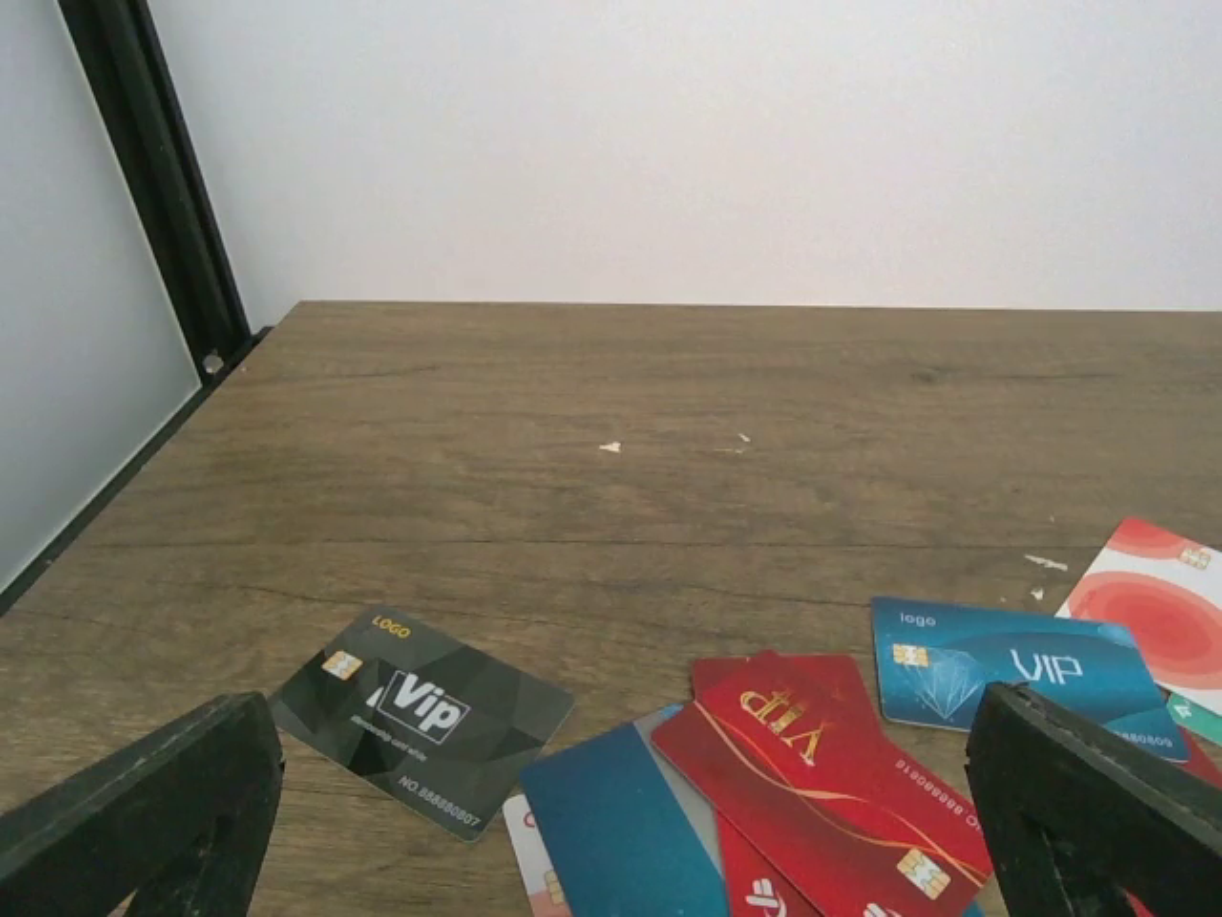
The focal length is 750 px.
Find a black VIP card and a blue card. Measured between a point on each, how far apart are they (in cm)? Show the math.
Black VIP card: pixel (421, 717), depth ~ 22.9 cm
Blue card: pixel (1012, 663), depth ~ 24.2 cm
Difference in the image plane ~ 19.0 cm
Depth difference = 24.2 - 22.9 = 1.3 cm
Total distance = sqrt(difference in the image plane**2 + depth difference**2) = sqrt(19.0**2 + 1.3**2) = 19.0 cm
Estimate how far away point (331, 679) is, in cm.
24.1
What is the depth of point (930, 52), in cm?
39.2
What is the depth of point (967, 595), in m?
0.27
